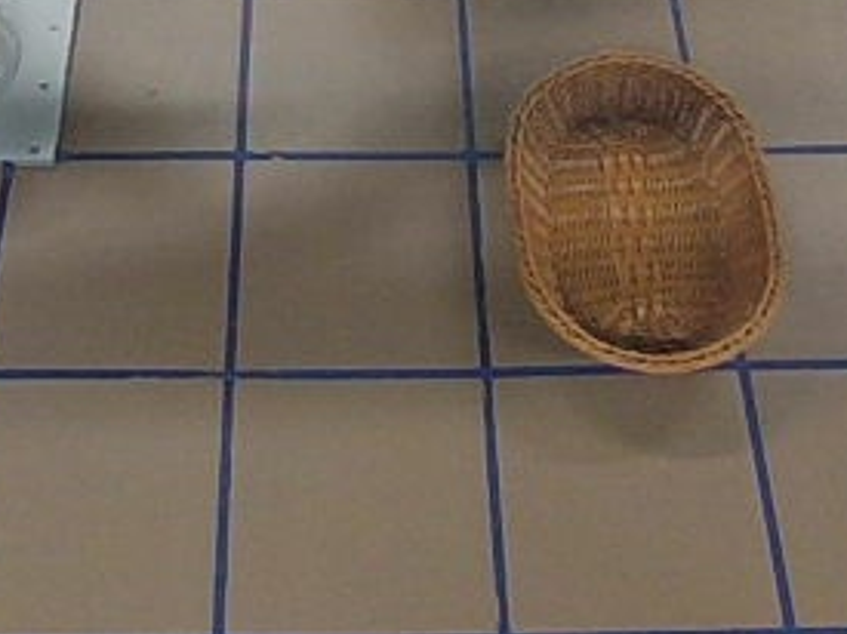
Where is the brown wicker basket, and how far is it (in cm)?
(648, 210), 111.9 cm
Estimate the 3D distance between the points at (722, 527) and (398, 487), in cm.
28.2
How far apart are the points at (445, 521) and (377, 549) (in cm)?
6.4
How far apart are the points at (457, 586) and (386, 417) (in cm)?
16.1
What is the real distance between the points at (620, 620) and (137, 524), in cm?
42.1
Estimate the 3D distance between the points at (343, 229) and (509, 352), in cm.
20.6
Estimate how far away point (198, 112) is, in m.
1.210
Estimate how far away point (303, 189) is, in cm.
116.0
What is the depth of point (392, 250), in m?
1.124
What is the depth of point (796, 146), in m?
1.179
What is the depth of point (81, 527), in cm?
99.6
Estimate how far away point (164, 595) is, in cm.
96.2
